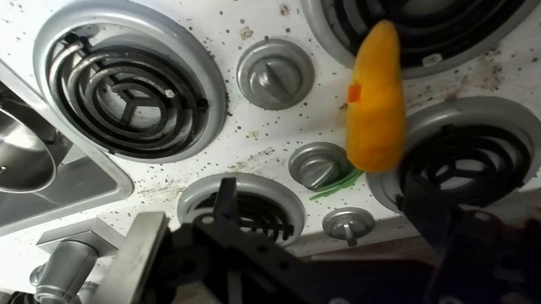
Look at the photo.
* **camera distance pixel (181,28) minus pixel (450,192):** -7.6 cm
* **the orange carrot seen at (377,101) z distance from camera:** 18.2 cm
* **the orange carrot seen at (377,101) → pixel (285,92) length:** 6.3 cm
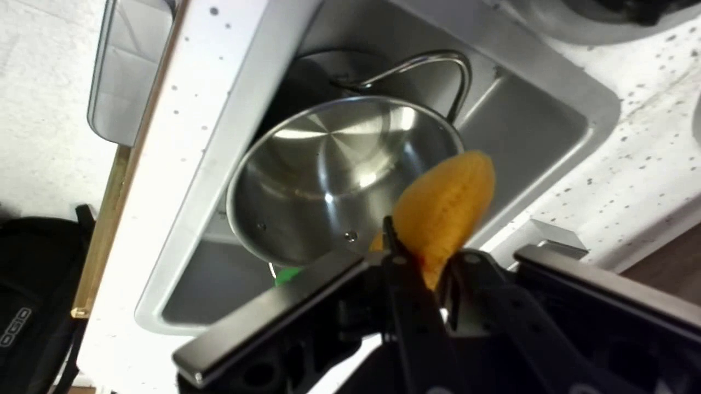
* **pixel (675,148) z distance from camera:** 22.4 cm
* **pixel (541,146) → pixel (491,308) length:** 13.3 cm
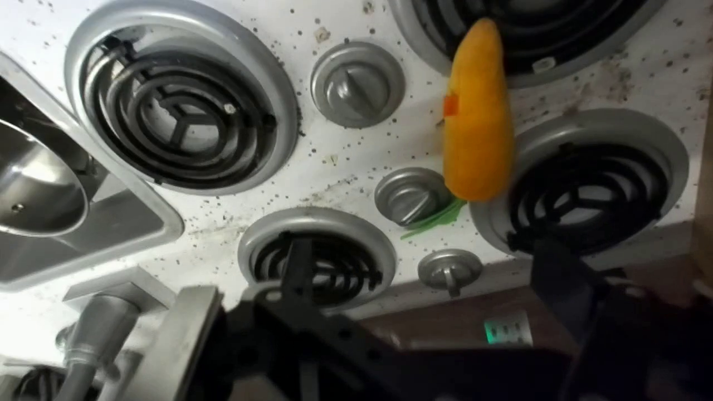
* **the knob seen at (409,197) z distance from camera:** 29.0 cm
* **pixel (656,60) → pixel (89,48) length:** 30.1 cm
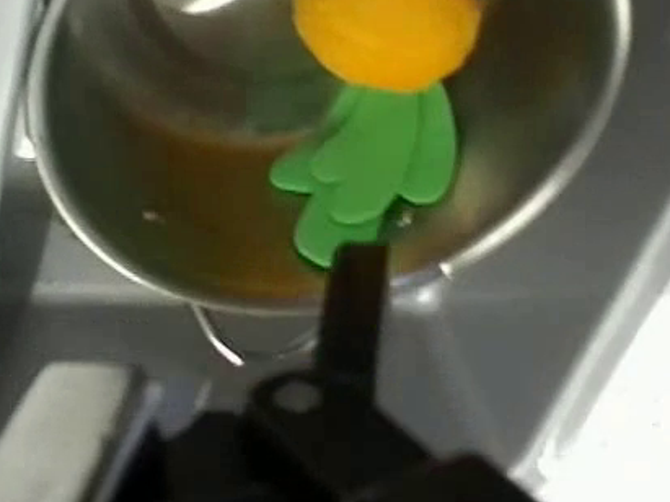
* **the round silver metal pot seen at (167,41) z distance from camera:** 25.3 cm
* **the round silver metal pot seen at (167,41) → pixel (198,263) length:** 5.0 cm
